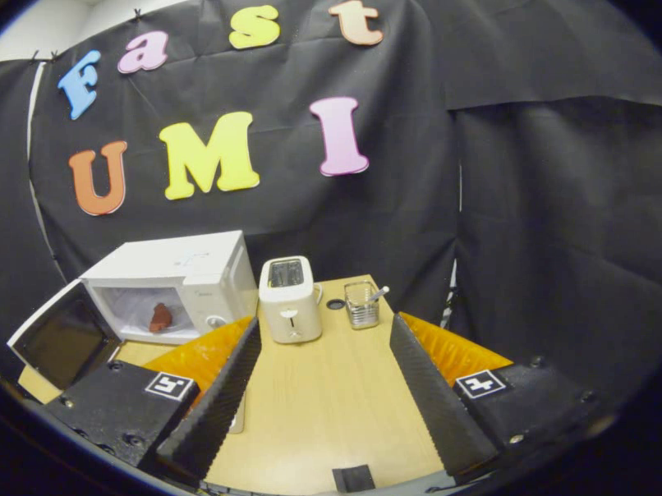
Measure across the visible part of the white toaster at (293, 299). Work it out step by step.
Actual size ≈ 12.8 cm
Edge pixels: (259, 305), (316, 296)
Apparent size = sqrt((316 - 259)^2 + (305 - 296)^2) = 58 px
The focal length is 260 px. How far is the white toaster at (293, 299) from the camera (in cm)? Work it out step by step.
Depth = focal length * actual size / apparent size = 260 * 12.8 / 58 = 57.4 cm
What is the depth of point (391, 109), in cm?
82.8
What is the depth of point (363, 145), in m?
0.855
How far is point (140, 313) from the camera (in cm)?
60.2
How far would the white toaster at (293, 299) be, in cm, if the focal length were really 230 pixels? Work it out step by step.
Depth = focal length * actual size / apparent size = 230 * 12.8 / 58 = 50.8 cm
